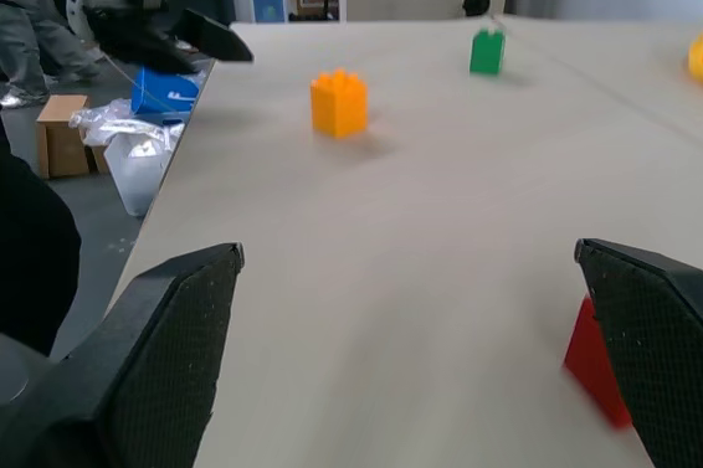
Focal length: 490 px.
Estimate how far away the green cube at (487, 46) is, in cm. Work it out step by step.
Physical size ≈ 4.6 cm
Endpoints: (484, 74), (490, 31)
Size in the image = √((490 − 484)² + (74 − 31)²) = 43 px
Distance = focal length × physical size ÷ size in the image = 490 × 4.6 ÷ 43 = 52.4 cm
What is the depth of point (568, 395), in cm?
18.6
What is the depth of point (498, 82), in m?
0.51
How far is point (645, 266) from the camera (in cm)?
8.1
